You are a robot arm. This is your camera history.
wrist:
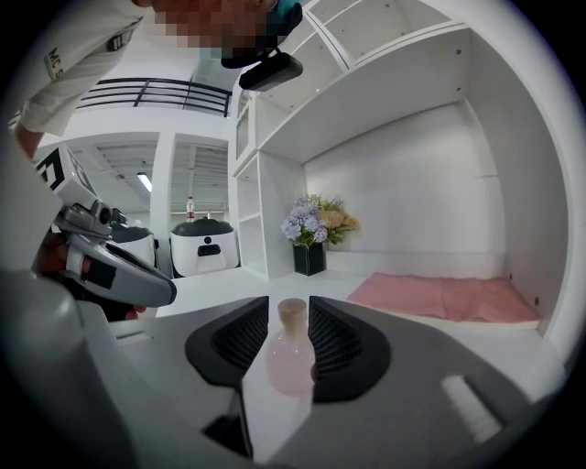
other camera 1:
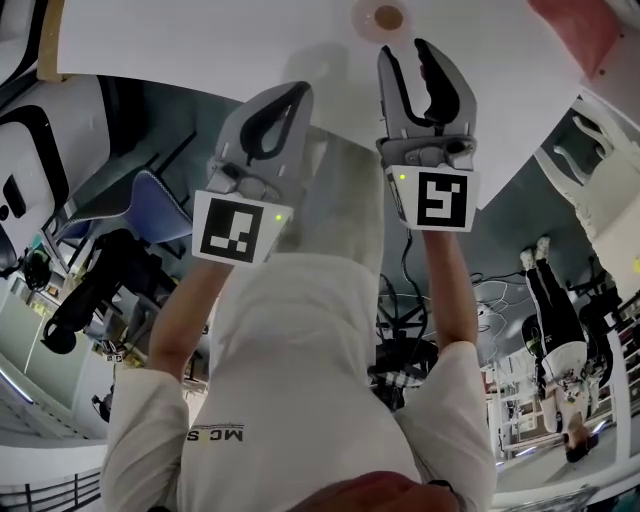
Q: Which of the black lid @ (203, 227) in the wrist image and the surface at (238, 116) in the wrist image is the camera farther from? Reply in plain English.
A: Of the black lid @ (203, 227) in the wrist image and the surface at (238, 116) in the wrist image, the one with the larger depth is the black lid @ (203, 227) in the wrist image.
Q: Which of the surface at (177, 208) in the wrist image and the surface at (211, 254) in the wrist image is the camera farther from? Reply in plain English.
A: Given the surface at (177, 208) in the wrist image and the surface at (211, 254) in the wrist image, the farther one from the lens is the surface at (177, 208) in the wrist image.
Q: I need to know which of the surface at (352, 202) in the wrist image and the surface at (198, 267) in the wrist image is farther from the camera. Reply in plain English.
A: Between the surface at (352, 202) in the wrist image and the surface at (198, 267) in the wrist image, the more distant from the lens is the surface at (198, 267) in the wrist image.
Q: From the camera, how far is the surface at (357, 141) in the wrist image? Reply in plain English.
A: Measured from the camera, the surface at (357, 141) in the wrist image is 17 inches away.
